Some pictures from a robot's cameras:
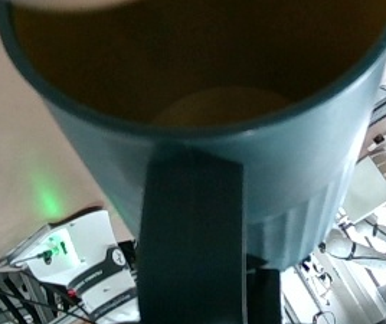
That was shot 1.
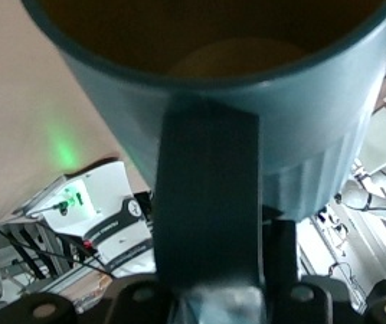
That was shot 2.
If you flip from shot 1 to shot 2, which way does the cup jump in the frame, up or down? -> Up
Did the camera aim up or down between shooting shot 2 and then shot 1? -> Up
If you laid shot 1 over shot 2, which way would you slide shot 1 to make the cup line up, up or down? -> Up
